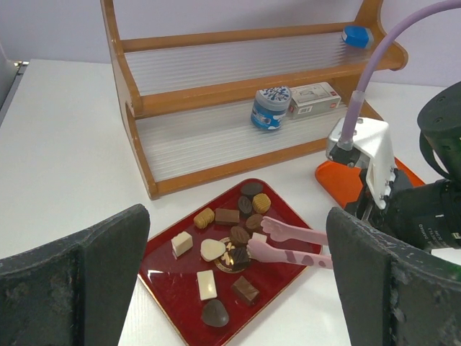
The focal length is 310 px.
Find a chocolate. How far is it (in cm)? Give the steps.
Location: (242, 287)
Opposite edges: (235, 281), (255, 300)
Size in pixels = √((255 - 235)² + (300 - 281)²) = 28 px
True size ≈ 3.5 cm
Depth = focal length × true size / size in pixels = 310 × 3.5 / 28 = 38.8 cm
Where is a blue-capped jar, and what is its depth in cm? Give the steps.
Location: (271, 100)
Opposite edges: (253, 103), (286, 110)
Size in pixels = √((286 - 253)² + (110 - 103)²) = 34 px
True size ≈ 6.2 cm
Depth = focal length × true size / size in pixels = 310 × 6.2 / 34 = 56.5 cm
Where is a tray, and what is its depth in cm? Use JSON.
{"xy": [168, 275], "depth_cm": 41.2}
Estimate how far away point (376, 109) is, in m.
0.727
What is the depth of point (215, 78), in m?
0.448
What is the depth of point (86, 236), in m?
0.101
